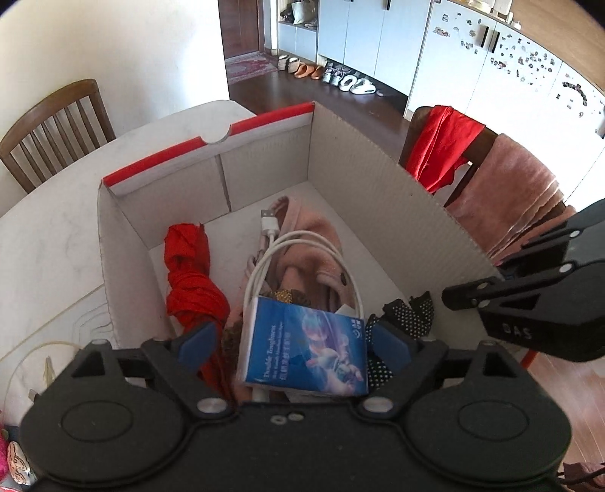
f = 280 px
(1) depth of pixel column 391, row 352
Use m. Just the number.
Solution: 0.111
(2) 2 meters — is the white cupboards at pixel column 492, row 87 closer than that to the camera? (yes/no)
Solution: Yes
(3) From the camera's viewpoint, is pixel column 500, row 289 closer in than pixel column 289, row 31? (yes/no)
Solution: Yes
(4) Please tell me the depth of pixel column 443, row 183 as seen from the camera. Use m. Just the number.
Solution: 0.480
